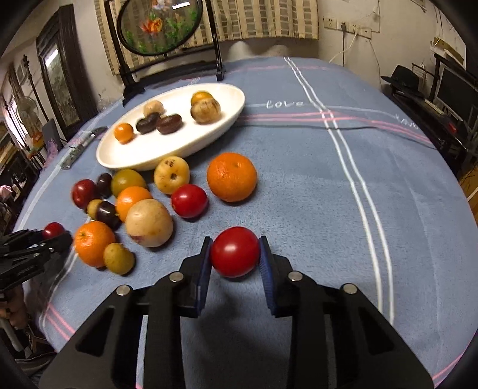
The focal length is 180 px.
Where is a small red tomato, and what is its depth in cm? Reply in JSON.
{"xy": [234, 250], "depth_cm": 10.0}
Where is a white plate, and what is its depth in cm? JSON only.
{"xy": [143, 153], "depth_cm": 24.1}
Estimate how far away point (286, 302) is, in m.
0.063
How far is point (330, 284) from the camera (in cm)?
10.5
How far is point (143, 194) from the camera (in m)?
0.151
